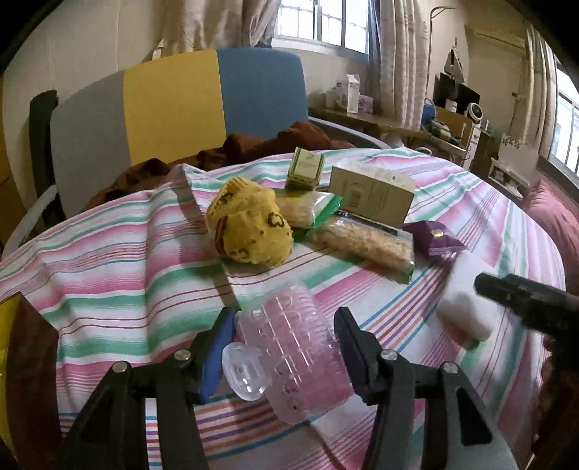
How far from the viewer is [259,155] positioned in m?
0.494

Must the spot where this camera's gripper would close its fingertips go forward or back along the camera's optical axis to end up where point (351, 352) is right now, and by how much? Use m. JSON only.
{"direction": "back", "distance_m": 0.049}

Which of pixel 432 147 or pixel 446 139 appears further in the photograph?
pixel 432 147

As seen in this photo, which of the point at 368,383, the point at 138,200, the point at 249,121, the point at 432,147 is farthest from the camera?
the point at 432,147

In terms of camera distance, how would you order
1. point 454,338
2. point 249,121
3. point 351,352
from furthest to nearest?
point 249,121 > point 454,338 > point 351,352

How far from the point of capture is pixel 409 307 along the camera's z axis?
0.148 m

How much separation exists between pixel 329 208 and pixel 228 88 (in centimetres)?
77.7

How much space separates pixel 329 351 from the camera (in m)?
0.099

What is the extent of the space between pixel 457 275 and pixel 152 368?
220mm

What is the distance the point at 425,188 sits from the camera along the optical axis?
1.088 feet

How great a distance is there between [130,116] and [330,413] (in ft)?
3.030

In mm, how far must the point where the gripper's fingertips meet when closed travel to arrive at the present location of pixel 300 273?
46

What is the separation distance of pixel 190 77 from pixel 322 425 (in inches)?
37.31

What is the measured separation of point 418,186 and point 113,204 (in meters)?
0.505

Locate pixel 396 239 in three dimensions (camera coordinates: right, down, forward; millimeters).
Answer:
(102, -12, 183)

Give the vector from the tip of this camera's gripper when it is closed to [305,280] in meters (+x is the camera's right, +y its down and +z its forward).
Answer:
(0.016, -0.014, 0.036)

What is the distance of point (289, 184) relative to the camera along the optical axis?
0.212 meters

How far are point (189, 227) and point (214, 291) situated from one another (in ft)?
0.293

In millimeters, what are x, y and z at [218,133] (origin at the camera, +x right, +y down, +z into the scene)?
(-246, -443, 719)

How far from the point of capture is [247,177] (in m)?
0.293

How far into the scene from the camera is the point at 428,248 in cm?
17.5

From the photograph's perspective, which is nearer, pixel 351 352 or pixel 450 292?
pixel 351 352

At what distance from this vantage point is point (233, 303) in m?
0.144

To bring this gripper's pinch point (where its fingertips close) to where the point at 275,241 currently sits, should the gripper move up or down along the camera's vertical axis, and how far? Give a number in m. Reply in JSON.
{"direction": "up", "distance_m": 0.042}

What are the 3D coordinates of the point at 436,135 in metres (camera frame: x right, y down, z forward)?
(1.151, -0.886, 1.213)

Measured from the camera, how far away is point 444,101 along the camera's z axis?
4.555ft

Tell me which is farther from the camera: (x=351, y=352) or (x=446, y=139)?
(x=446, y=139)
